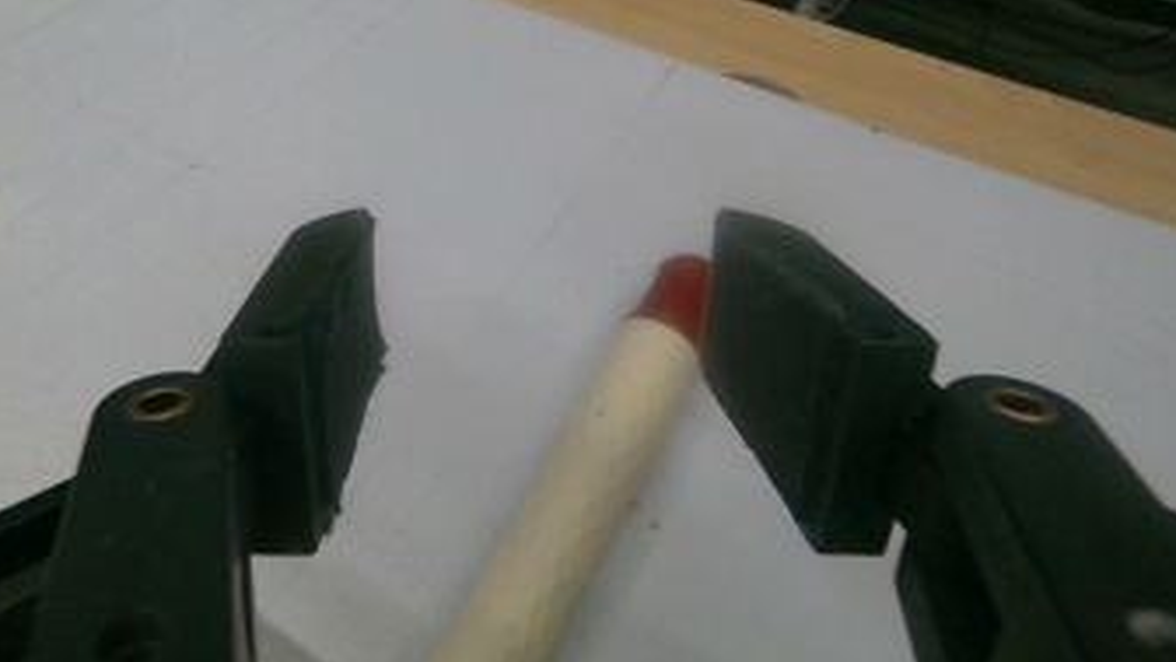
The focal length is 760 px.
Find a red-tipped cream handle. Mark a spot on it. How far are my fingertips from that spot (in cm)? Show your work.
Where the fingertips would meet: pixel (541, 292), depth ≈ 11.2 cm
Red-tipped cream handle: pixel (505, 628), depth ≈ 15.1 cm
Forward = object depth - fingertip depth = 15.1 - 11.2 = 3.9 cm
Right of the fingertips ≈ -0.4 cm
Down from the fingertips ≈ 6.9 cm
Distance = √(forward² + right² + down²) = √(3.9² + (-0.4)² + 6.9²) = 7.9 cm
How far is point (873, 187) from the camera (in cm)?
26.4
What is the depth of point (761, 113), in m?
0.290
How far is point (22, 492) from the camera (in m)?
0.186
